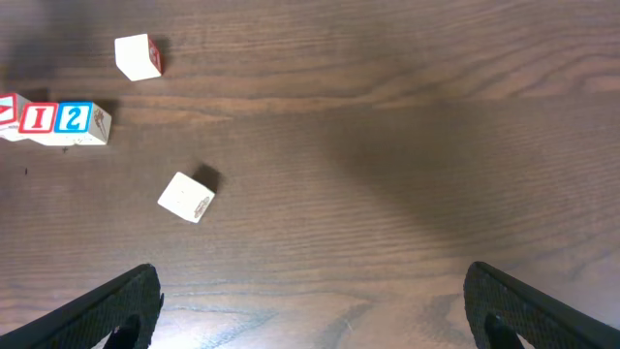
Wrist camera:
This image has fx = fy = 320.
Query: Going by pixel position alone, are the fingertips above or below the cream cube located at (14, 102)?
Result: Below
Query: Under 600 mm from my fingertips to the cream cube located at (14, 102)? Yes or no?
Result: Yes
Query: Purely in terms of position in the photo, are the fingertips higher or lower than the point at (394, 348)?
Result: Higher
